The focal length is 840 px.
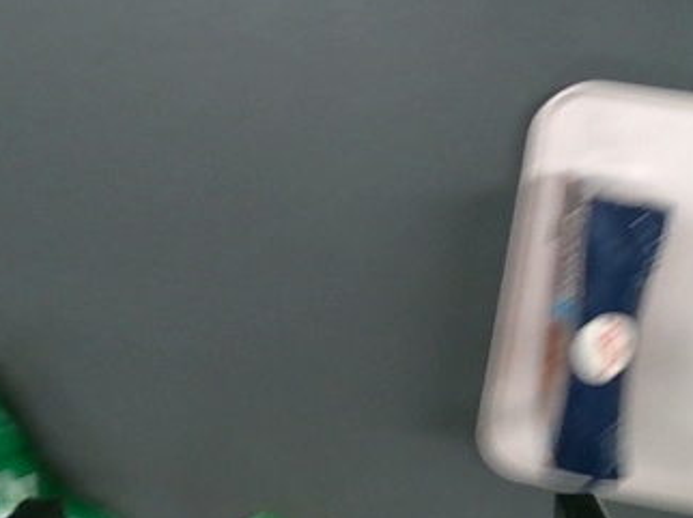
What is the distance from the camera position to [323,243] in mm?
517

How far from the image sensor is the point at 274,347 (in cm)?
54.0

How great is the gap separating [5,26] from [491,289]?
0.33 meters

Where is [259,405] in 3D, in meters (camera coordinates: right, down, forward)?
(-0.057, 0.095, 0.552)

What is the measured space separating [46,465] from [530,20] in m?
0.43

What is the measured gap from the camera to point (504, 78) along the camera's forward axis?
1.562 feet

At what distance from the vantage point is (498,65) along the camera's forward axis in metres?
0.47

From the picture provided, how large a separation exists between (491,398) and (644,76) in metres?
0.22

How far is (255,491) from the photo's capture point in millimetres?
569

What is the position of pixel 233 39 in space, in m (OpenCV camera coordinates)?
(-0.067, -0.131, 0.494)

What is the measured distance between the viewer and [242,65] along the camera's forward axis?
1.616 ft

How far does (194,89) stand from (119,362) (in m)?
0.19

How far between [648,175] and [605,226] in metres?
0.06

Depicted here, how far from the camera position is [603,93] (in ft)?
1.55

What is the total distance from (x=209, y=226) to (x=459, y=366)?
0.589 feet

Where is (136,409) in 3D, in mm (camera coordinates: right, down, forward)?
(-139, 100, 562)

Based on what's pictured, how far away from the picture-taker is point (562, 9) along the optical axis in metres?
0.46

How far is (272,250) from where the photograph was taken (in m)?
0.52
